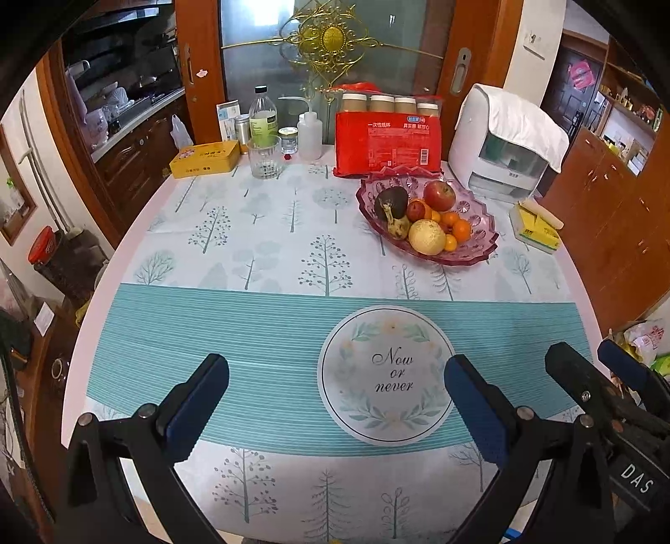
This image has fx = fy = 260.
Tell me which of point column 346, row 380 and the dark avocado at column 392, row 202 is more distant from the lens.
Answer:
dark avocado at column 392, row 202
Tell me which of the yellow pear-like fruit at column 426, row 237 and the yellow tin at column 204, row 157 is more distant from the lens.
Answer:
yellow tin
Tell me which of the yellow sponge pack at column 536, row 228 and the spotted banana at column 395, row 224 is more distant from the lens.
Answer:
yellow sponge pack
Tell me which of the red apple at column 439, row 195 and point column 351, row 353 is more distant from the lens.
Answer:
red apple at column 439, row 195
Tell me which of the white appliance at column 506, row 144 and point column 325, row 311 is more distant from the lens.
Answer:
white appliance at column 506, row 144
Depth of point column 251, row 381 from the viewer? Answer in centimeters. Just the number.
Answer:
30.8
